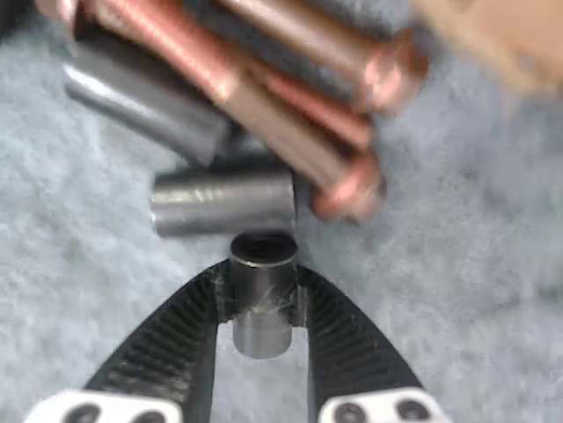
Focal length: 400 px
does the camera sit more than 17 cm from point x=256, y=232
Answer: No.
Does point x=80, y=39 fall at a range of less than 6 cm from the camera?
Answer: No.
how far away is point x=145, y=24 from the camera in this shot
A rough figure will do. Reply in plain English.
Answer: 7 cm from the camera.
distance camera point x=296, y=54
A rough figure will do. Reply in plain English.
Answer: Its depth is about 9 cm.
Please estimate how far point x=172, y=42 lies from point x=411, y=15. A rough figure will do. Reply in plain English.
Answer: 5 cm
For this image, is point x=411, y=15 less than 7 cm away from the camera?
Answer: No.
Which is farther out, point x=205, y=233 or point x=172, y=42? Reply in plain English.
Answer: point x=205, y=233
Judging from the image, how far is point x=80, y=39 from point x=145, y=24? A rough figure will do. Reply in plain English.
Answer: It comes to 2 cm.
